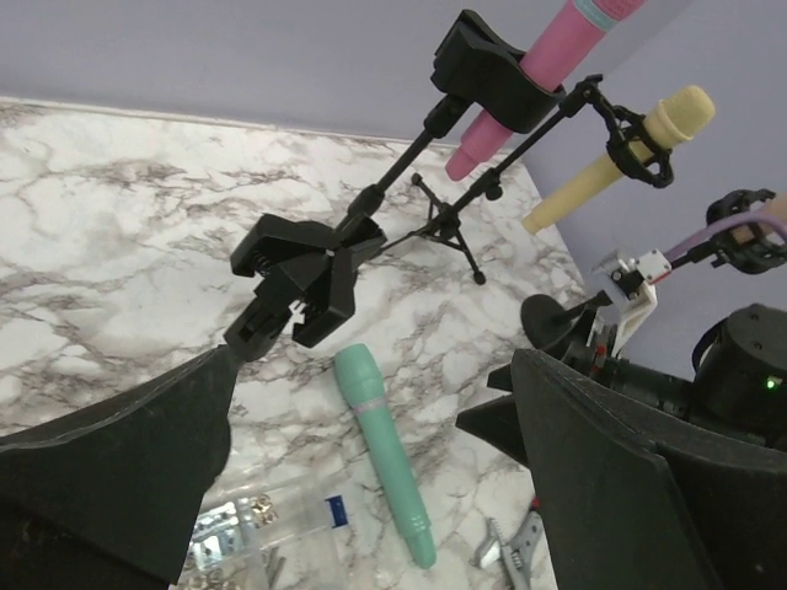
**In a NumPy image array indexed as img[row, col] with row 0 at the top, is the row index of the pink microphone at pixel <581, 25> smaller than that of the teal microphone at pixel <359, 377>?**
yes

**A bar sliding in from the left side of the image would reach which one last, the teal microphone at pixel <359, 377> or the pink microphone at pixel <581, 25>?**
the pink microphone

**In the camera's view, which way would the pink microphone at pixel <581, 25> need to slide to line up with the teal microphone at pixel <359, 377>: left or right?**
left

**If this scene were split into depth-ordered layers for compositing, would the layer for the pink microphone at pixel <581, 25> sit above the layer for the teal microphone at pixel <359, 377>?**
yes

